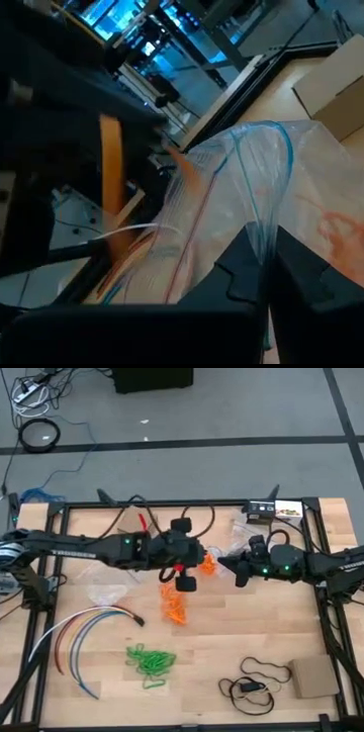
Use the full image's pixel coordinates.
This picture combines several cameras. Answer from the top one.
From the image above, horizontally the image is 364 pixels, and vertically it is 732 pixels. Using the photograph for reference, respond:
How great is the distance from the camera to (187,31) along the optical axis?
258.1 cm

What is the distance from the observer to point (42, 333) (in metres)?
0.038

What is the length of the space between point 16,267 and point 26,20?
4.72 inches

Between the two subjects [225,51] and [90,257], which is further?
[225,51]

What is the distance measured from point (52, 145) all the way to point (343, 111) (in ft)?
1.024

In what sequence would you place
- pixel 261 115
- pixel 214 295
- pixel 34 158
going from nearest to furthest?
1. pixel 214 295
2. pixel 34 158
3. pixel 261 115

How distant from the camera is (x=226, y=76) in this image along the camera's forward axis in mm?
2636

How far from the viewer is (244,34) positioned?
2.177 meters

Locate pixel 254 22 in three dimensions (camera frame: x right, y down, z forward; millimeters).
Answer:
(505, -1111, 2237)

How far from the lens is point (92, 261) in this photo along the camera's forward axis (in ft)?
2.199

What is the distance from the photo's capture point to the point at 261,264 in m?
0.074

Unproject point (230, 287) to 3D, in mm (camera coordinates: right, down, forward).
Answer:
(10, 21, 64)

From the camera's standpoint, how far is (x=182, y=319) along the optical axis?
0.035m

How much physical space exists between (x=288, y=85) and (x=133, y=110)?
499mm

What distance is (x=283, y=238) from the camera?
0.087 metres

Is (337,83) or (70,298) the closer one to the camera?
(337,83)
